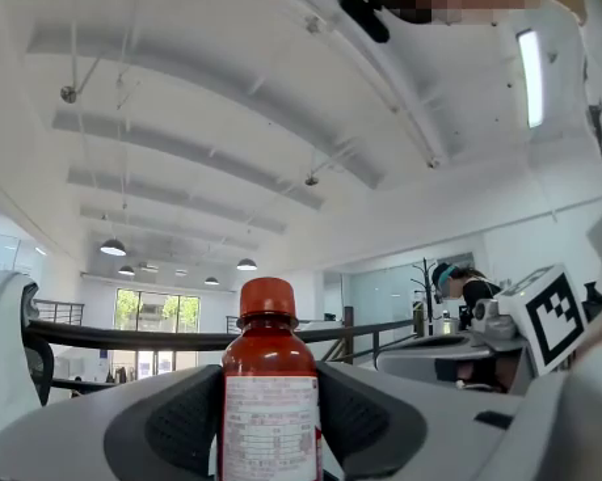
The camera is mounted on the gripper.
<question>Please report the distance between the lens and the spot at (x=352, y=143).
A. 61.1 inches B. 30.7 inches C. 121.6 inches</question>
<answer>C</answer>
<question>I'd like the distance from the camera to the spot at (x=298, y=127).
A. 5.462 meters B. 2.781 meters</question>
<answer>B</answer>
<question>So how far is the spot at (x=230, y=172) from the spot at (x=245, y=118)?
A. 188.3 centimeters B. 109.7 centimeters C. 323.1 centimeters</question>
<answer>B</answer>
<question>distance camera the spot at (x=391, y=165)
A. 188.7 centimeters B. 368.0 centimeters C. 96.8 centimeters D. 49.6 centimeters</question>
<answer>B</answer>
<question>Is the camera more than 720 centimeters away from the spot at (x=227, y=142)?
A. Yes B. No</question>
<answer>B</answer>
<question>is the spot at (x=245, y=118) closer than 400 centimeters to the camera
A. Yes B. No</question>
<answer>A</answer>
